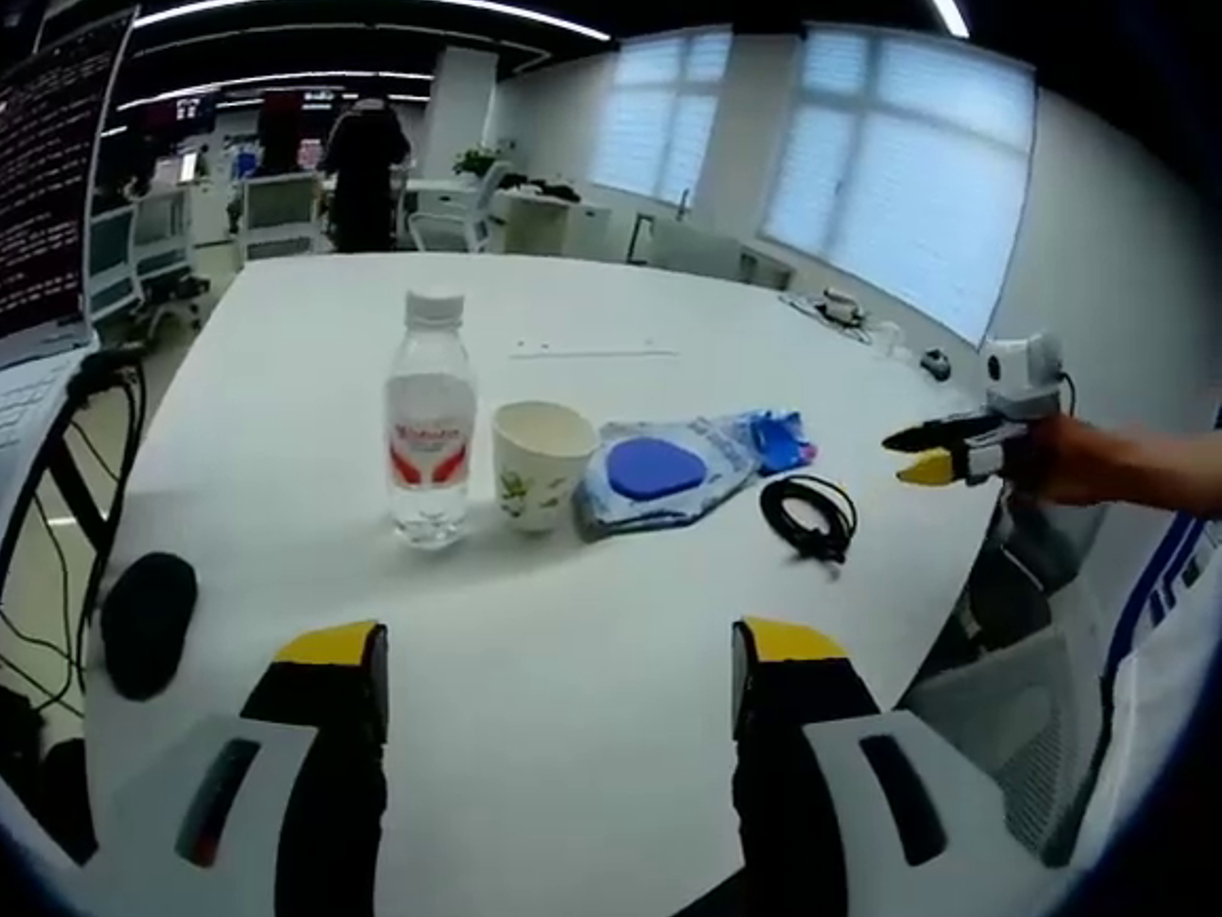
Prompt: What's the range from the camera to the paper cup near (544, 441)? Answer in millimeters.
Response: I'd say 308 millimeters.

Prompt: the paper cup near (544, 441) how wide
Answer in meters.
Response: It measures about 0.060 meters.

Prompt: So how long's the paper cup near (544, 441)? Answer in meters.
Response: Maybe 0.092 meters.

